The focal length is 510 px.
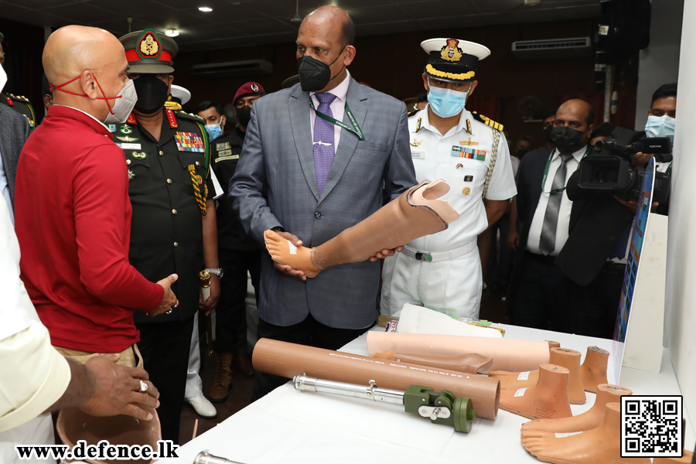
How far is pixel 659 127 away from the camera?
2.20m

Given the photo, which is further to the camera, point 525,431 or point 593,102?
point 593,102

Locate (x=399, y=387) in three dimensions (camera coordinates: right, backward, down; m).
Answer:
(0.12, -1.14, 0.35)

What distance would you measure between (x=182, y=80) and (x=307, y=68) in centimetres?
809

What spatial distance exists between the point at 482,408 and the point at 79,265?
1023mm

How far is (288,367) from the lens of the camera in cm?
124

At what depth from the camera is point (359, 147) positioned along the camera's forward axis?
67.8 inches

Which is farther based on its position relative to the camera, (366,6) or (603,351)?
(366,6)

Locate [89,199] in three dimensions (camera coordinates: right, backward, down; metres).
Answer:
(-0.63, -1.22, -0.08)

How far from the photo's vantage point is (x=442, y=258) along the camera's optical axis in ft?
6.82

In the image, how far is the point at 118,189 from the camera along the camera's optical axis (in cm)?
129

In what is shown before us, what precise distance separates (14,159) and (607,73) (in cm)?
545

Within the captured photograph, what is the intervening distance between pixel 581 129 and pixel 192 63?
763cm

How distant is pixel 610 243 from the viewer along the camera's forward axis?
2.20 metres

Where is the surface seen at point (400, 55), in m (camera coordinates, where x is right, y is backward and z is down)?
(0.78, -7.45, -2.60)

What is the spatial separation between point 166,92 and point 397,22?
564 cm

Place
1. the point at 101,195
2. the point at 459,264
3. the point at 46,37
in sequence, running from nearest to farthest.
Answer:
the point at 101,195, the point at 459,264, the point at 46,37

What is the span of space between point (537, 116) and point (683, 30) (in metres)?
5.29

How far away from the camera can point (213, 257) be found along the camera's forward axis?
2252 mm

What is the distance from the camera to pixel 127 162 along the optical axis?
181cm

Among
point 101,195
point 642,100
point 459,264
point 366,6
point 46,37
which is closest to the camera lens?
point 101,195

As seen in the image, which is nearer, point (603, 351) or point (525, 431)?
point (525, 431)

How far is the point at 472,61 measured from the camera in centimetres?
220
